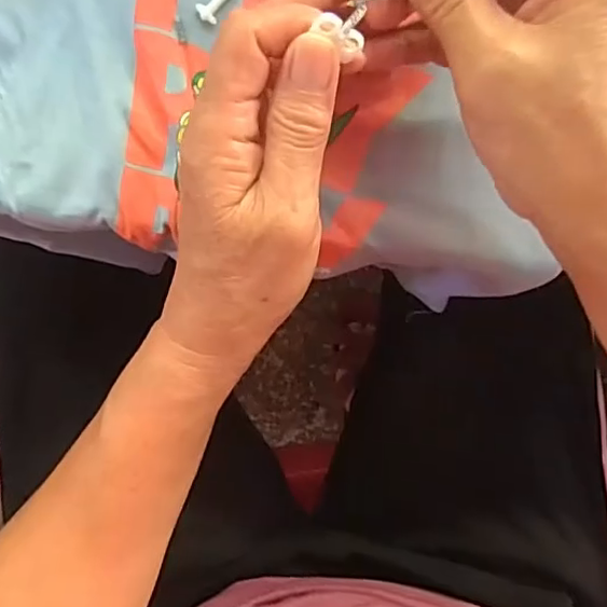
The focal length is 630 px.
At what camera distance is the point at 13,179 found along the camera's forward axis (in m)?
0.275

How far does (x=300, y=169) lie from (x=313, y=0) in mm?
67

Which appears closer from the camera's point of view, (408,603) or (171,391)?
(171,391)

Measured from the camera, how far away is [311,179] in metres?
0.219

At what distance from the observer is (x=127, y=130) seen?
10.85 inches

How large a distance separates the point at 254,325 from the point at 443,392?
0.762 ft

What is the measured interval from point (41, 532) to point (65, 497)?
0.056 feet

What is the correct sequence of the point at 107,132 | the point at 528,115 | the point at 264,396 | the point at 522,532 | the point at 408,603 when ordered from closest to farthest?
the point at 528,115 < the point at 107,132 < the point at 408,603 < the point at 522,532 < the point at 264,396

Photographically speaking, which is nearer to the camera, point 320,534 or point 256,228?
point 256,228

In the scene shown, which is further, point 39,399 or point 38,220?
point 39,399

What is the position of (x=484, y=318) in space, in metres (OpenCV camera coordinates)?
(0.120, 0.009, 0.431)

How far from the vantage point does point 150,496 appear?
27.0cm

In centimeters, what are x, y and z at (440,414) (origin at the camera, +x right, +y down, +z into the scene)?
(9.0, 7.2, 43.3)

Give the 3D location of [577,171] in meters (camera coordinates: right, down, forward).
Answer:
(0.087, -0.043, 0.204)

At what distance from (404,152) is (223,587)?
28.1 cm

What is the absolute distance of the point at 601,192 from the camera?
20.4 centimetres

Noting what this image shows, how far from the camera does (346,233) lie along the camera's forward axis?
0.287 metres

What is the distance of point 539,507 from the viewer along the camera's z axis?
41.7 cm

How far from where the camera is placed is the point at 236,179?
21.7 centimetres

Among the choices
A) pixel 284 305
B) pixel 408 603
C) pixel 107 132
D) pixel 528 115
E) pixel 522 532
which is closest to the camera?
pixel 528 115

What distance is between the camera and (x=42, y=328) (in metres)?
0.375

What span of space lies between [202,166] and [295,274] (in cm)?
5.1

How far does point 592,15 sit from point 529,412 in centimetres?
28.7
